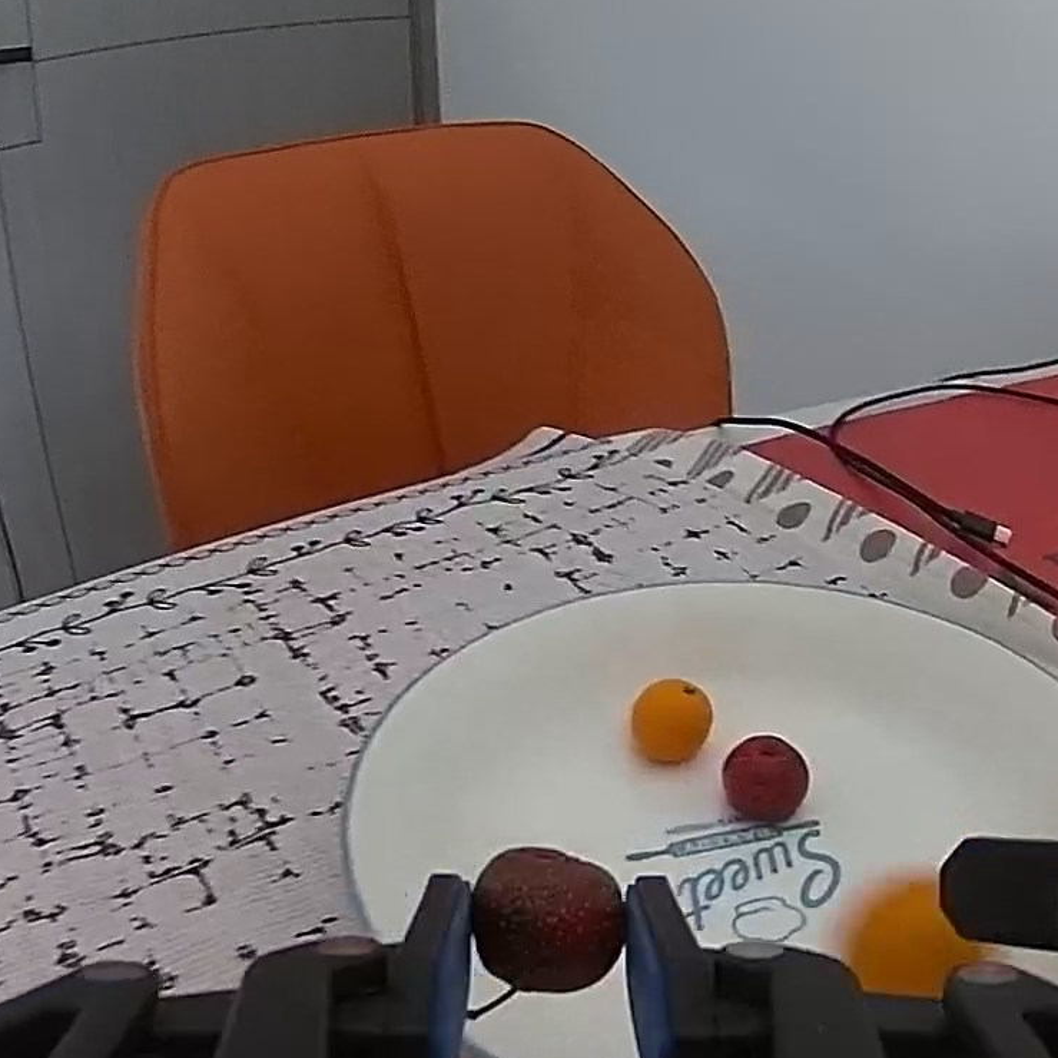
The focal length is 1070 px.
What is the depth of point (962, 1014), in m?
0.09
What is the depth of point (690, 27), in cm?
109.2
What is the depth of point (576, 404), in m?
0.83
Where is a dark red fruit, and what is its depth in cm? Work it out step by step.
Pixel: (547, 918)
Edge pixels: (547, 848), (547, 994)
Size in pixels = 994 − 848 = 146 px
Physical size ≈ 2.0 cm
Distance from the camera = focal length × physical size / size in pixels = 1070 × 2.0 / 146 = 14.7 cm
